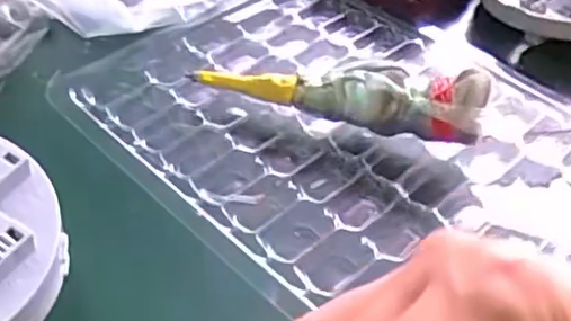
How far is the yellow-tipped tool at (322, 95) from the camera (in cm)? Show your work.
Edges: (188, 76), (490, 95)
Real size across the line of sight ≈ 15.4 cm
Apparent size = √((490 − 188)² + (95 − 76)²) = 303 px
Focal length ≈ 700 px
Depth = focal length × real size ÷ apparent size = 700 × 15.4 ÷ 303 = 35.6 cm
